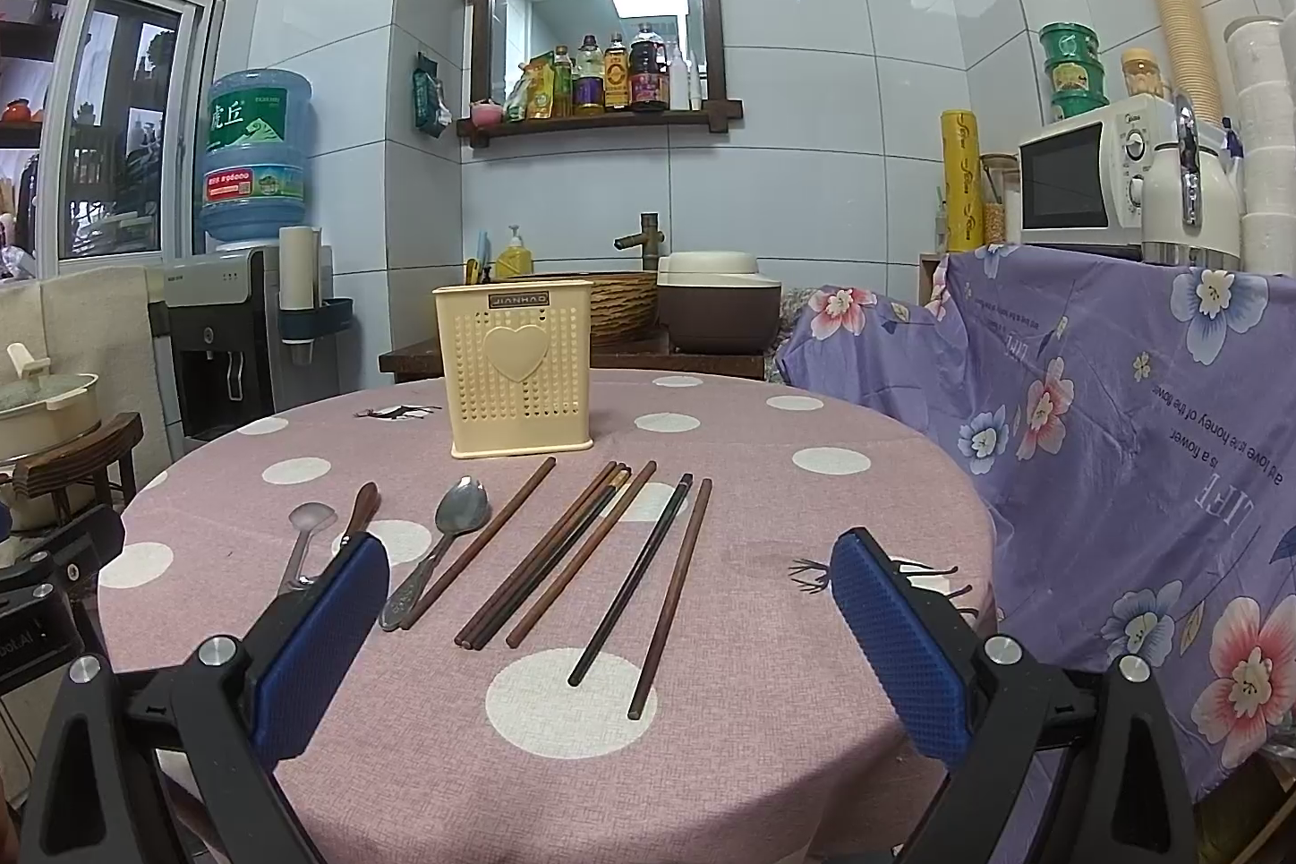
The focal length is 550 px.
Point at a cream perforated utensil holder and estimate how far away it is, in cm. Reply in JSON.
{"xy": [518, 369], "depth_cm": 47.8}
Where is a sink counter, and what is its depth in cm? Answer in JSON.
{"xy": [608, 337], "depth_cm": 109.2}
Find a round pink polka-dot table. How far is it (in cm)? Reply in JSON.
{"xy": [787, 517], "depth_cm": 35.5}
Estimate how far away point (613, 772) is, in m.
0.16
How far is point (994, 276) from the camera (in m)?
0.88
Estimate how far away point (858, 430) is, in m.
0.53
